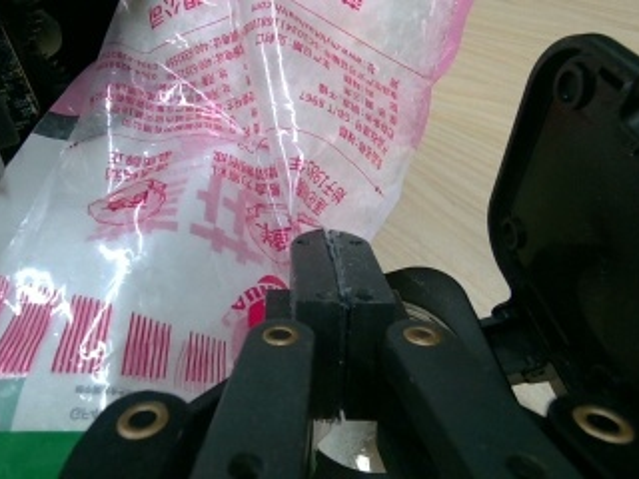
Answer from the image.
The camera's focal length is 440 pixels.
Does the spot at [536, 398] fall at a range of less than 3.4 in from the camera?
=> No
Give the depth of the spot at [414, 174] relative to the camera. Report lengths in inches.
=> 12.1 in
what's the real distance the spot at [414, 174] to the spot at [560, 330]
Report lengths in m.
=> 0.196 m
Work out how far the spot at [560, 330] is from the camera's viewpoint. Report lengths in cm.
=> 12.4 cm
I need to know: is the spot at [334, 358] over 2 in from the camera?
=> Yes
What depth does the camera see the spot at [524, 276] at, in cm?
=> 13.6 cm
